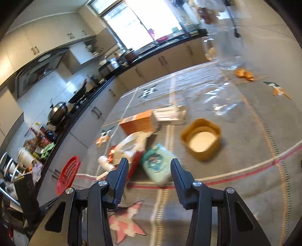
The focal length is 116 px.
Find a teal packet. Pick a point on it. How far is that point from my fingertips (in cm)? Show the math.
Where the fingertips would meet: pixel (149, 162), depth ~ 12.9 cm
Teal packet: pixel (158, 164), depth ~ 19.8 cm
Ahead = object depth - fingertip depth = 19.8 - 12.9 = 6.9 cm
Right of the fingertips ~ 1.6 cm
Down from the fingertips ~ 2.4 cm
Total distance = sqrt(ahead**2 + right**2 + down**2) = sqrt(6.9**2 + 1.6**2 + 2.4**2) = 7.5 cm
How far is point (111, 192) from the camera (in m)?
0.072
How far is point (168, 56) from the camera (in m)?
1.249
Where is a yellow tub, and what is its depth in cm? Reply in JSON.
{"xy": [202, 140], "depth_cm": 20.5}
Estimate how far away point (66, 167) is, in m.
0.464
